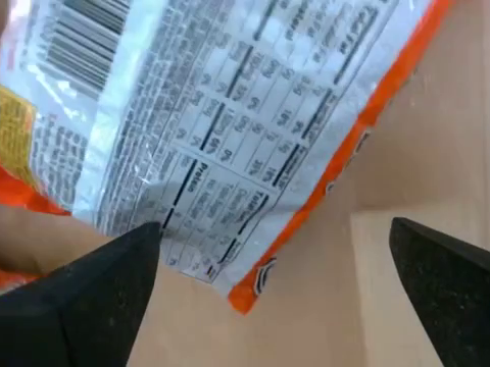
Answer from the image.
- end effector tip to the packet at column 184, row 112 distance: 5.1cm
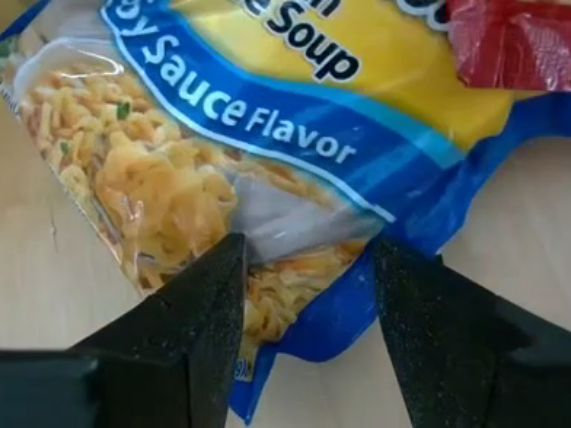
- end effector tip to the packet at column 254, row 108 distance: 3.6cm
